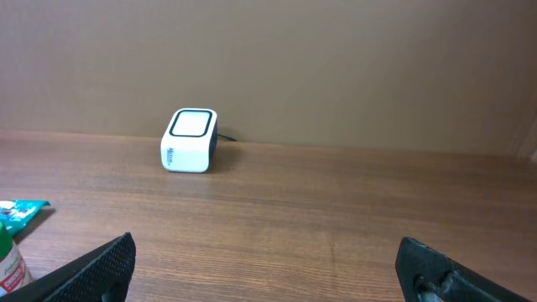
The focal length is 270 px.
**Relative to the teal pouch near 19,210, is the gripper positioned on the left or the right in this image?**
right

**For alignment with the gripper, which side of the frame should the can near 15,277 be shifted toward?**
right

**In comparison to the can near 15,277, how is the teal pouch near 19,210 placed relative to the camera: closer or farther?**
farther

